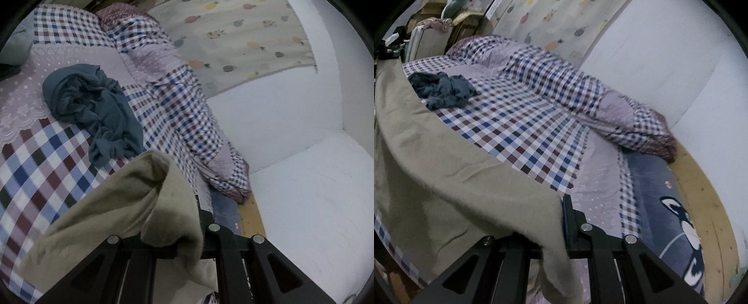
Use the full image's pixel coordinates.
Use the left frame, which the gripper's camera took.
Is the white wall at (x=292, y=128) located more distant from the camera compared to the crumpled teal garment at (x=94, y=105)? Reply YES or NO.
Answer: YES
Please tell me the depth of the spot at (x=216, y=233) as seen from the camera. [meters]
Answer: 0.073 meters
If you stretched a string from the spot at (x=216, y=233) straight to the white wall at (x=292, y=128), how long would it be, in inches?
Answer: 71.1 inches
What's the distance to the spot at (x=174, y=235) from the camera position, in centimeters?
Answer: 6.4 centimeters
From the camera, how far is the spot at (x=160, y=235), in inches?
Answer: 2.5 inches
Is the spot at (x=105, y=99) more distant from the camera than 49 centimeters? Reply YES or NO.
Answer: NO
